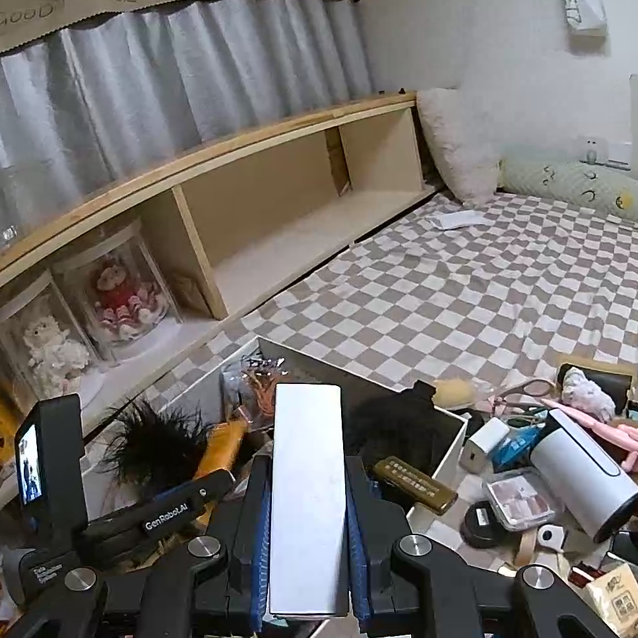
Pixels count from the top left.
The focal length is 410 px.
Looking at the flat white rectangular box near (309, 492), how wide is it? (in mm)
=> 19 mm
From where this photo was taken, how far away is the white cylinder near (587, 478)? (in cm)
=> 29.6 cm
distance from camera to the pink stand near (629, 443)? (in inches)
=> 11.7 in
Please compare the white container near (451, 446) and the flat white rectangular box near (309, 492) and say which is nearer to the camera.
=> the flat white rectangular box
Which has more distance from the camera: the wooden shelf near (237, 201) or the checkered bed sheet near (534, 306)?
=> the wooden shelf
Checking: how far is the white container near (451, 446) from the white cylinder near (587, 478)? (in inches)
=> 5.5 in
